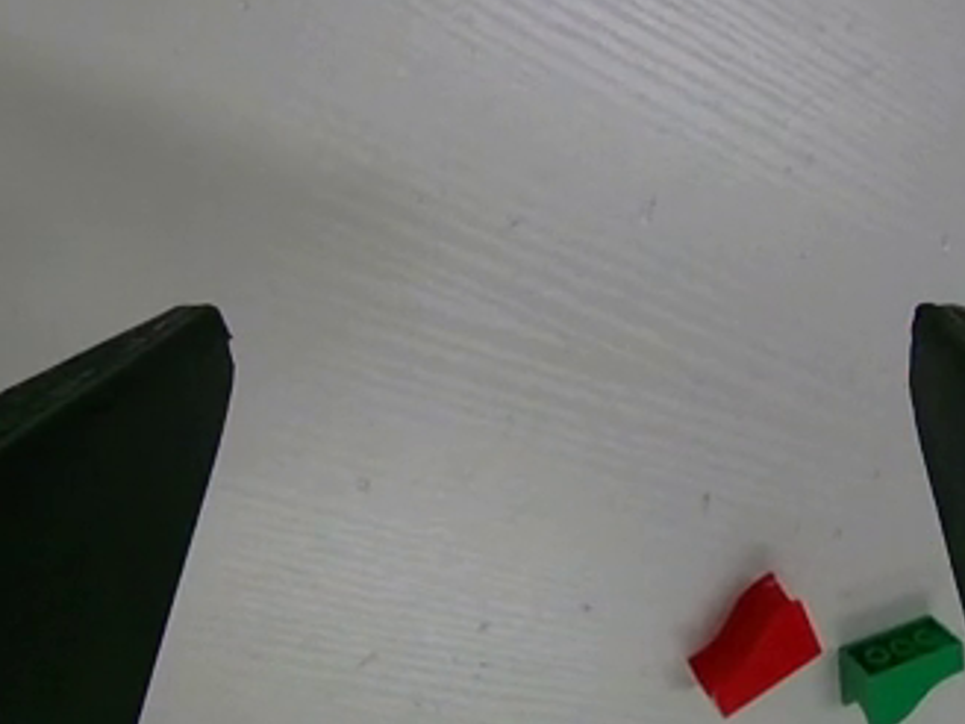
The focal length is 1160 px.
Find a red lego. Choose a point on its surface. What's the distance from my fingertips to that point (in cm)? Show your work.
Where the fingertips would meet: at (560, 330), depth: about 14.9 cm
Red lego: at (763, 646), depth: about 29.9 cm
Ahead = object depth - fingertip depth = 29.9 - 14.9 = 15.0 cm
Right of the fingertips: about 4.7 cm
Down from the fingertips: about 9.9 cm
Total distance = sqrt(ahead^2 + right^2 + down^2) = sqrt(15.0^2 + 4.7^2 + 9.9^2) = 18.6 cm
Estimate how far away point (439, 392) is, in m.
0.267
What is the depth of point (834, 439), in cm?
31.1
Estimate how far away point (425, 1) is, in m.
0.248
